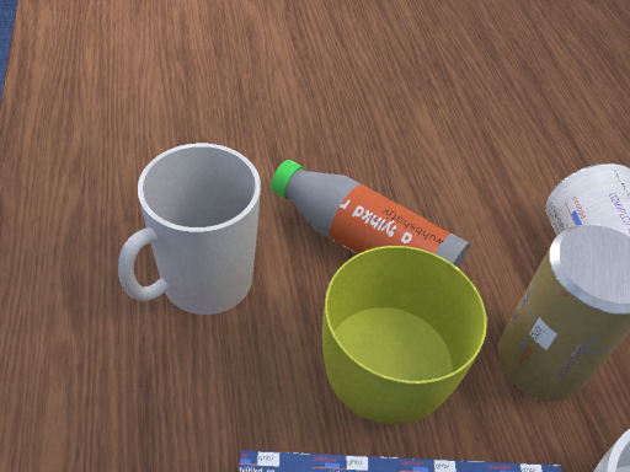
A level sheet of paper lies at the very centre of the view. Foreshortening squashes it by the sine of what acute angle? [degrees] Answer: 51°
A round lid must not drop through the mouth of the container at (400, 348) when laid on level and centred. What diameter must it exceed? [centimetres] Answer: 10 cm
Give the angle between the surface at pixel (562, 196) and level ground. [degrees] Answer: 67°
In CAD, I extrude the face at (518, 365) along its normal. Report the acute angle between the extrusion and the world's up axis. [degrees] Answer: 90°
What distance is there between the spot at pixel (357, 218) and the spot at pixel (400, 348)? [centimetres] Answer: 10 cm
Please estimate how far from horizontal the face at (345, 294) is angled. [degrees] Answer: 86°
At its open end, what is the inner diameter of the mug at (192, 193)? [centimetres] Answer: 7 cm
